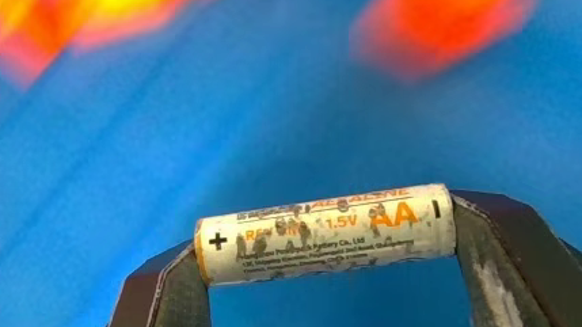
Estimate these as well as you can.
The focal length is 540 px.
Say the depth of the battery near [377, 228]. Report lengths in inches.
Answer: About 3.7 inches.
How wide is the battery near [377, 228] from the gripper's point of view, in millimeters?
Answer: About 13 millimeters.
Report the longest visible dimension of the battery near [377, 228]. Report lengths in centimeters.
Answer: About 4.6 centimeters.
